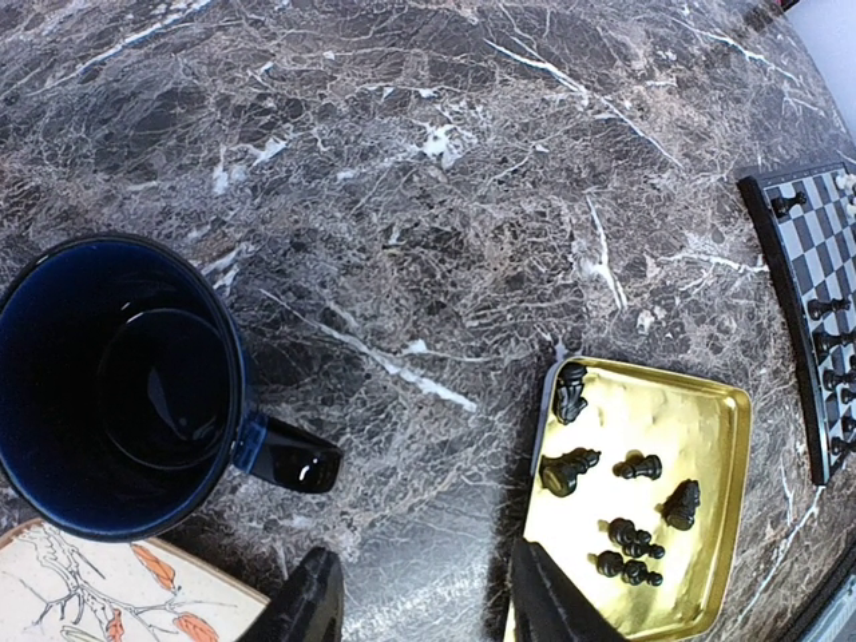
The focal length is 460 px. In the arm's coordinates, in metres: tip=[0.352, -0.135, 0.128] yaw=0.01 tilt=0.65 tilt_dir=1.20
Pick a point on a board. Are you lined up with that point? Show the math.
Board: pixel (809, 244)
Where the gripper would land, going straight down: (356, 484)
Offset right in the picture ≈ 0.394 m
Offset up in the picture ≈ 0.157 m
Picture right, in the arm's axes = (cos(yaw), sin(yaw)) = (cos(0.01), sin(0.01)) = (1.000, 0.010)
Picture up, in the arm's axes = (-sin(yaw), cos(yaw)) = (-0.010, 1.000)
Move = offset right × picture right + offset up × picture up = 0.394 × (1.000, 0.010) + 0.157 × (-0.010, 1.000) = (0.392, 0.161) m
Target = tip + move = (0.352, -0.135) + (0.392, 0.161) = (0.744, 0.026) m
Distance to move = √(0.392² + 0.161²) = 0.424 m
Lined up (within 0.02 m)? 0.424 ≥ 0.02, so no
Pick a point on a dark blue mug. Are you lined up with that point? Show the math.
Dark blue mug: pixel (126, 408)
Where the gripper would land, going straight down: (356, 484)
Offset right in the picture ≈ -0.107 m
Offset up in the picture ≈ 0.032 m
Picture right, in the arm's axes = (cos(yaw), sin(yaw)) = (cos(0.01), sin(0.01)) = (1.000, 0.010)
Picture up, in the arm's axes = (-sin(yaw), cos(yaw)) = (-0.010, 1.000)
Move = offset right × picture right + offset up × picture up = -0.107 × (1.000, 0.010) + 0.032 × (-0.010, 1.000) = (-0.107, 0.031) m
Target = tip + move = (0.352, -0.135) + (-0.107, 0.031) = (0.245, -0.104) m
Distance to move = √((-0.107)² + 0.031²) = 0.111 m
Lined up (within 0.02 m)? 0.111 ≥ 0.02, so no
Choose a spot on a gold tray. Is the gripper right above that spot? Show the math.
Gold tray: pixel (685, 420)
Where the gripper would land, going straight down: (356, 484)
Offset right in the picture ≈ 0.205 m
Offset up in the picture ≈ 0.019 m
Picture right, in the arm's axes = (cos(yaw), sin(yaw)) = (cos(0.01), sin(0.01)) = (1.000, 0.010)
Picture up, in the arm's axes = (-sin(yaw), cos(yaw)) = (-0.010, 1.000)
Move = offset right × picture right + offset up × picture up = 0.205 × (1.000, 0.010) + 0.019 × (-0.010, 1.000) = (0.205, 0.021) m
Target = tip + move = (0.352, -0.135) + (0.205, 0.021) = (0.557, -0.114) m
Distance to move = √(0.205² + 0.021²) = 0.206 m
Lined up (within 0.02 m)? 0.206 ≥ 0.02, so no
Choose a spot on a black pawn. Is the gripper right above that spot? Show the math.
Black pawn: pixel (783, 203)
Where the gripper would land, going straight down: (356, 484)
Offset right in the picture ≈ 0.339 m
Offset up in the picture ≈ 0.183 m
Picture right, in the arm's axes = (cos(yaw), sin(yaw)) = (cos(0.01), sin(0.01)) = (1.000, 0.010)
Picture up, in the arm's axes = (-sin(yaw), cos(yaw)) = (-0.010, 1.000)
Move = offset right × picture right + offset up × picture up = 0.339 × (1.000, 0.010) + 0.183 × (-0.010, 1.000) = (0.337, 0.186) m
Target = tip + move = (0.352, -0.135) + (0.337, 0.186) = (0.689, 0.051) m
Distance to move = √(0.337² + 0.186²) = 0.385 m
Lined up (within 0.02 m)? 0.385 ≥ 0.02, so no
